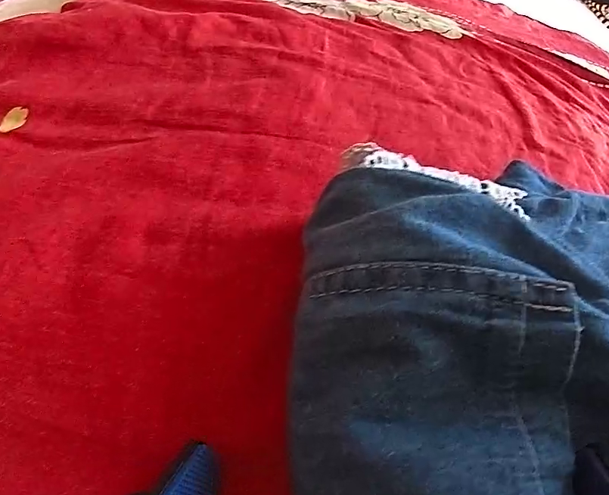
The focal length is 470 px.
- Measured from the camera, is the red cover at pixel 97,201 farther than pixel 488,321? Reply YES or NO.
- YES
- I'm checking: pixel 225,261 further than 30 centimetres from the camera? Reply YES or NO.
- NO
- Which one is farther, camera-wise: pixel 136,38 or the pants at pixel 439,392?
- pixel 136,38
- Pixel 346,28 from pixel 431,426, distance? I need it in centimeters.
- 30.9 centimetres
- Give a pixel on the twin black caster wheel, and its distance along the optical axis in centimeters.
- not in view
